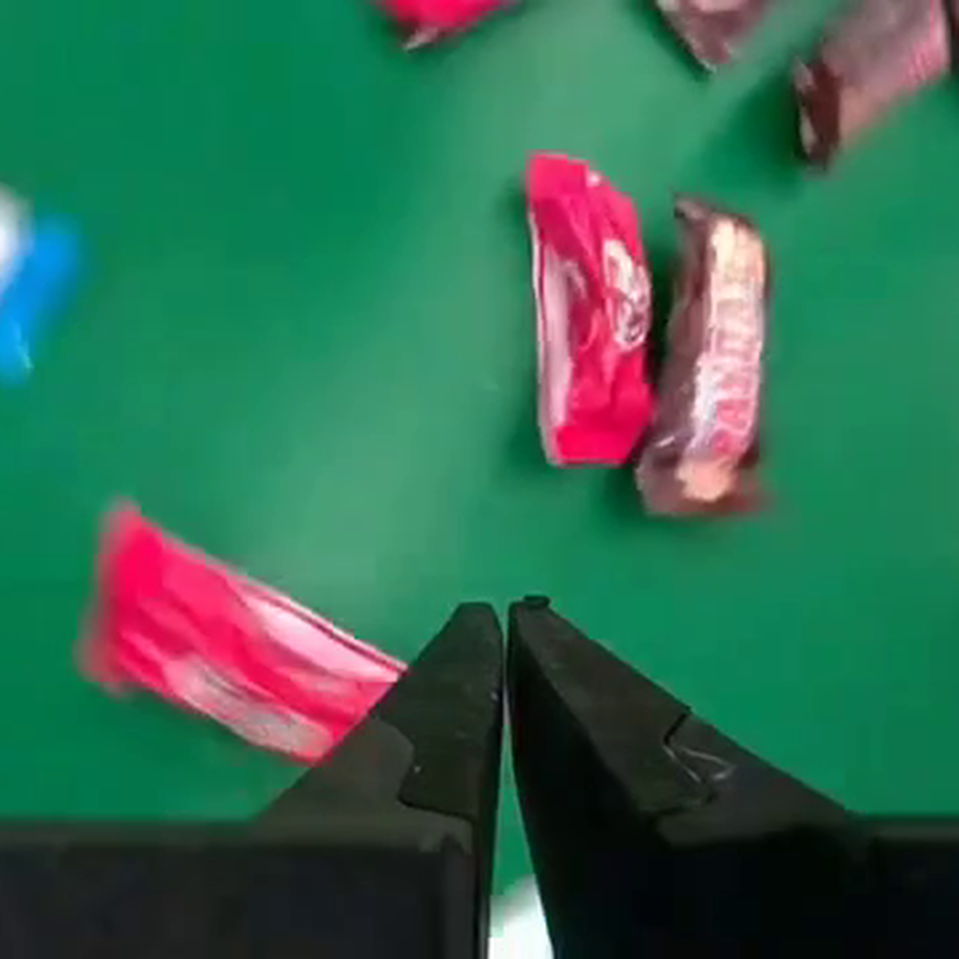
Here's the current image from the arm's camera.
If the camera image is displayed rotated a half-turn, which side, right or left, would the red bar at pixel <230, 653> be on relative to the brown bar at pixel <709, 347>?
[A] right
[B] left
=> [A]
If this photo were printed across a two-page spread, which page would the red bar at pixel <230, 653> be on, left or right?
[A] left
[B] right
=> [A]
